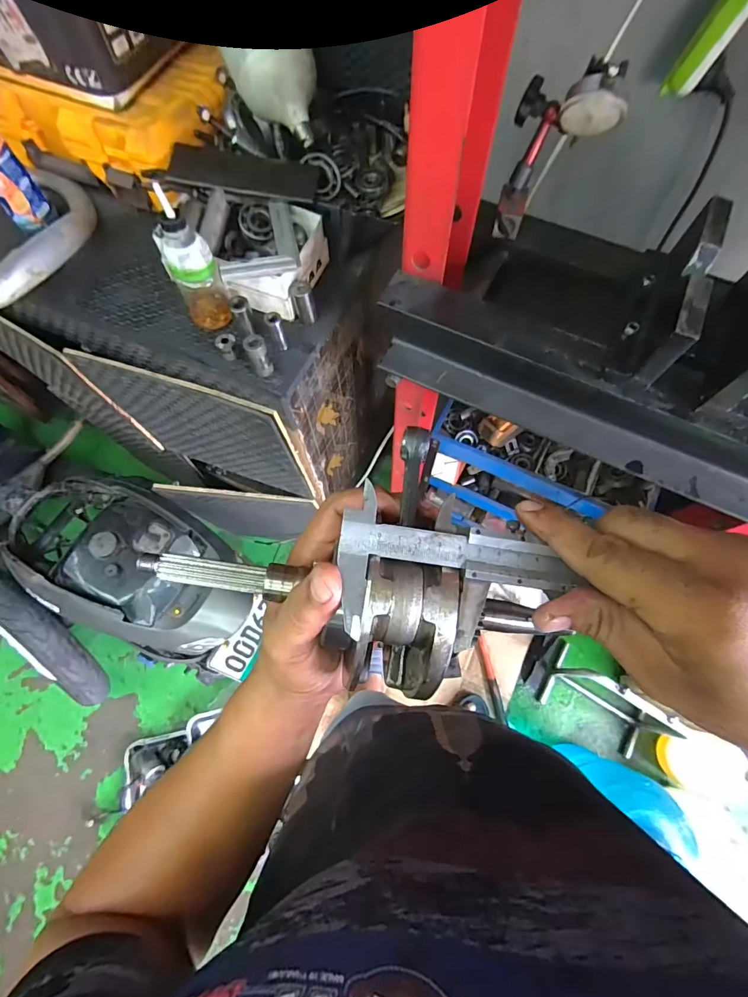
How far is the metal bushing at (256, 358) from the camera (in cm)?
57.7
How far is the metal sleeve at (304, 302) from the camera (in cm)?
61.6
